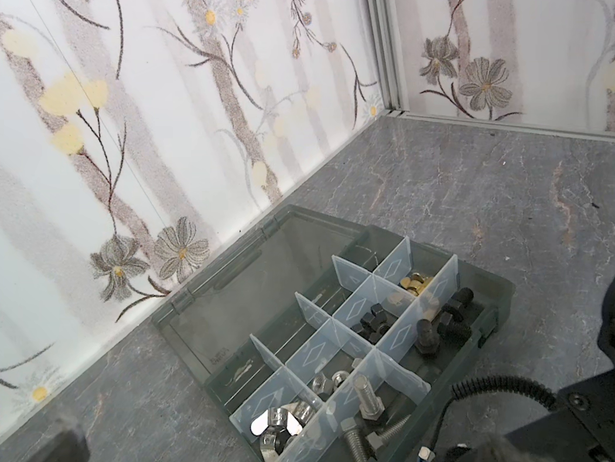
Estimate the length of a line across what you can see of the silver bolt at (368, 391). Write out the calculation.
True span ~ 4.3 cm
Endpoints: (365, 375), (374, 419)
Apparent span = sqrt((374 - 365)**2 + (419 - 375)**2) = 45 px
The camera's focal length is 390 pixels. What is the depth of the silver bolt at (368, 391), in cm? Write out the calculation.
Depth = focal length * true span / apparent span = 390 * 4.3 / 45 = 37.3 cm
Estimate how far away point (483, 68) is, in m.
0.769
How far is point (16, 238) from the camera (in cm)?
53.5
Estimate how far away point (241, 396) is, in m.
0.464
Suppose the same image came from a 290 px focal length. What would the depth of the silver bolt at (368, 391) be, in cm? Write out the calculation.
Depth = focal length * true span / apparent span = 290 * 4.3 / 45 = 27.7 cm
